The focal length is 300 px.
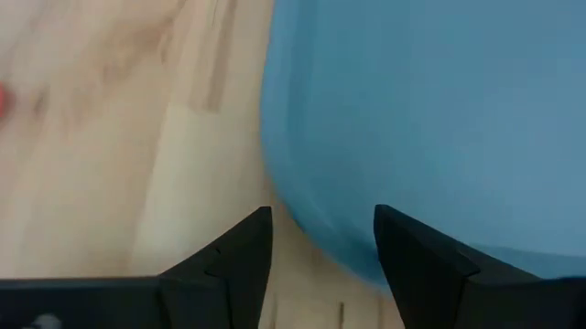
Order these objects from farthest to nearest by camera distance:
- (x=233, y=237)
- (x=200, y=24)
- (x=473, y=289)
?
(x=200, y=24) → (x=233, y=237) → (x=473, y=289)

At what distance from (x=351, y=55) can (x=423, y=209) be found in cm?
7.8

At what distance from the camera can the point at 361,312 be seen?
115mm

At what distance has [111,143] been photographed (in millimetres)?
115

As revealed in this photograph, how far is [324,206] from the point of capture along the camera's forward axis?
12.2 cm

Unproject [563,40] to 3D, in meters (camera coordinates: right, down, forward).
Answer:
(0.151, -0.072, 0.165)

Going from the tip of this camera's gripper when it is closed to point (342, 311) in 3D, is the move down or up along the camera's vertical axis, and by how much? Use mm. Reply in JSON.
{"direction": "down", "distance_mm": 36}

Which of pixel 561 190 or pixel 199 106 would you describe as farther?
pixel 561 190

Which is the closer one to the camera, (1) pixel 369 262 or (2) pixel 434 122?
(1) pixel 369 262

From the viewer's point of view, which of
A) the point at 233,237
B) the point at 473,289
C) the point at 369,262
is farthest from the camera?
the point at 369,262

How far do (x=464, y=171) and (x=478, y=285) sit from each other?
0.098 m

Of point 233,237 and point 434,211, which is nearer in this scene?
point 233,237

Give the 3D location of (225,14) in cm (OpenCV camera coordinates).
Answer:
(-3.3, -7.2, 13.8)

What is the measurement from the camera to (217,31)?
0.135 m

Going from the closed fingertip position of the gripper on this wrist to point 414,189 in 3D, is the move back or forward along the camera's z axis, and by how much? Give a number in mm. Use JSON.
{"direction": "forward", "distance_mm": 22}

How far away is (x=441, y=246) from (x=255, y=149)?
7.9 cm

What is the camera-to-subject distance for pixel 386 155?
132 mm

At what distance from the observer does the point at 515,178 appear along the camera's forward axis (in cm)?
14.3

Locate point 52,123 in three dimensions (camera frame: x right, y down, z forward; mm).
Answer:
(-93, -17, 112)

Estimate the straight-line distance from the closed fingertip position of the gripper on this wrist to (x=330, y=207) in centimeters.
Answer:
1.3

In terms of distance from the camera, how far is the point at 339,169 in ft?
0.415

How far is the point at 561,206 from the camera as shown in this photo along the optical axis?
0.473 ft

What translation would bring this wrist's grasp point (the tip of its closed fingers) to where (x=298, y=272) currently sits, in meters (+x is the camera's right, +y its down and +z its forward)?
(-0.009, 0.022, 0.005)

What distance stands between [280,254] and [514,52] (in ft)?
0.530

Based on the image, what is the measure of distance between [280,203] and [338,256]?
30mm

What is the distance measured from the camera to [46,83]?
11.5cm

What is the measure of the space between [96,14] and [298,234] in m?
0.127
